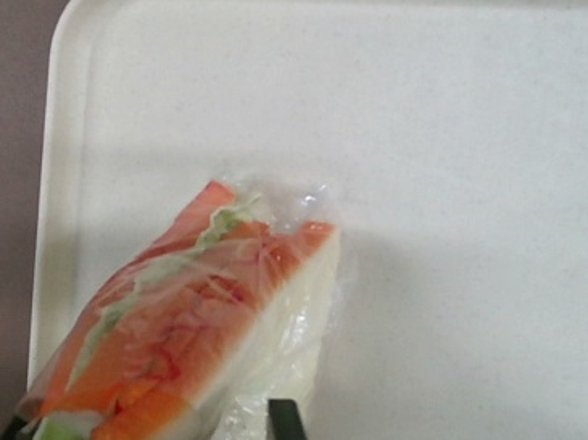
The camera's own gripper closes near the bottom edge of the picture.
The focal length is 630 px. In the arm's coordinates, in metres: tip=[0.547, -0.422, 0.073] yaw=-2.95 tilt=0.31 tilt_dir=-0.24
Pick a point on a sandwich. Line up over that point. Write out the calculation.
Sandwich: at (192, 329)
Where the gripper would land: (164, 426)
Error right in the picture ≈ 0.009 m
Error up in the picture ≈ 0.027 m
Picture right, in the arm's axes = (cos(yaw), sin(yaw)) = (cos(-2.95), sin(-2.95)) = (-0.982, -0.190)
Picture up, in the arm's axes = (-sin(yaw), cos(yaw)) = (0.190, -0.982)
Move = error right * picture right + error up * picture up = 0.009 * (-0.982, -0.190) + 0.027 * (0.190, -0.982) = (-0.004, -0.028) m
New position = tip + move = (0.547, -0.422) + (-0.004, -0.028) = (0.543, -0.450) m
Length of the move = sqrt((-0.004)^2 + (-0.028)^2) = 0.028 m
Already lined up (within 0.02 m)? 0.028 >= 0.02, so no
